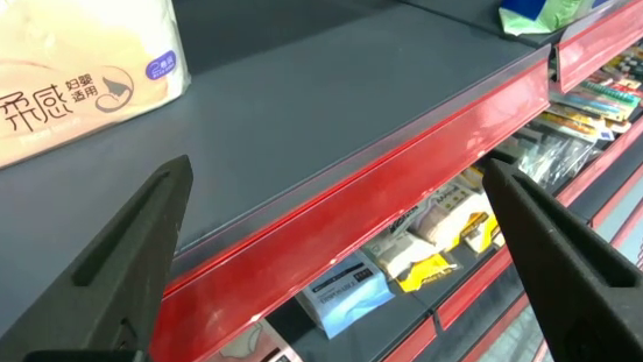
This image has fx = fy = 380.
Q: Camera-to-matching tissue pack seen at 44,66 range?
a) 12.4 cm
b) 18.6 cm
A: b
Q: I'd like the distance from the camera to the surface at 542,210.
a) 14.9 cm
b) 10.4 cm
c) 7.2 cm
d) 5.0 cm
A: b
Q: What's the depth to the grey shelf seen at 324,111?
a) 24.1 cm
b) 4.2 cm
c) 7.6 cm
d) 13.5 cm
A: a
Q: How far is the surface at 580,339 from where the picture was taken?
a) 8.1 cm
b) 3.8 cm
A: a
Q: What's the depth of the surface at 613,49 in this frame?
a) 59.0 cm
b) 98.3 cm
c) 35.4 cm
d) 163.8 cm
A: c
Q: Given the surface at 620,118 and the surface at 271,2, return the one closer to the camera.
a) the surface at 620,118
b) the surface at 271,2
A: b
